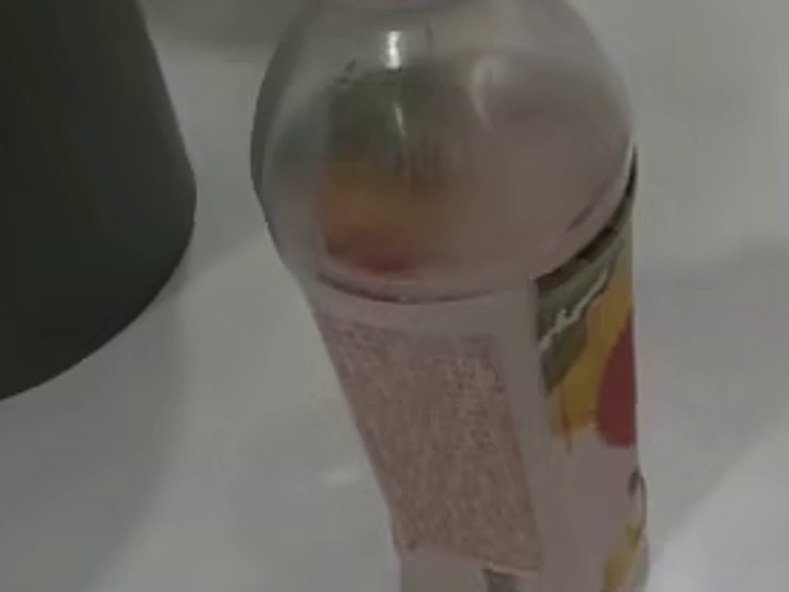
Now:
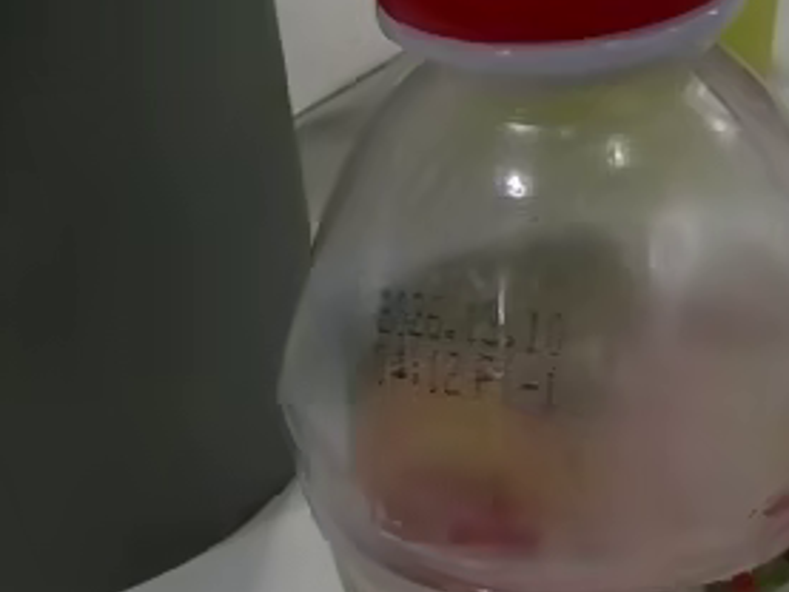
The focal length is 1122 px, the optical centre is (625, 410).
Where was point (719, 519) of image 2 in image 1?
[538, 239]
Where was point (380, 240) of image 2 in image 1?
[320, 103]
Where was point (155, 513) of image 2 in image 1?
[76, 304]
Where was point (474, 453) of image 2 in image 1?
[397, 221]
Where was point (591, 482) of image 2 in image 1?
[465, 228]
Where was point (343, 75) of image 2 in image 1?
out of view
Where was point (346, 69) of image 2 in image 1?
out of view
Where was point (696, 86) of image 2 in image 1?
out of view
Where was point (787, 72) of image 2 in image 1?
out of view
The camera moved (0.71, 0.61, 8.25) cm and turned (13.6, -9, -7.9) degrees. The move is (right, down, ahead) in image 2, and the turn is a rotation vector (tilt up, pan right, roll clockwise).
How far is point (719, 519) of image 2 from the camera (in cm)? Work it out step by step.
Same point in image 1: (538, 239)
Lens distortion: small
With the camera's turn undone = (538, 239) rotated by (-13.6, 9, 7.9) degrees = (721, 508)
Parallax in y = 508 - 519 = -11 px
Pixels from centre = 508 - 410 = 98 px
Depth = (focal length * move down - pixels from centre * move ahead) / parallax = (1122 * 0.61 - 98 * 8.25) / (-11) = (684.42 - 808.5) / (-11) = -124.08 / (-11) = 11.3 cm
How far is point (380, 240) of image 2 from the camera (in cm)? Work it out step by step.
Same point in image 1: (320, 103)
Lens distortion: small
With the camera's turn undone = (320, 103) rotated by (-13.6, 9, 7.9) degrees = (535, 356)
Parallax in x = 535 - 380 = 155 px
Pixels from centre = 535 - 625 = -90 px
Depth = (focal length * move right - pixels from centre * move ahead) / parallax = (1122 * 0.71 - (-90) * 8.25) / 155 = (796.62 - (-742.5)) / 155 = 1539.12 / 155 = 9.9 cm
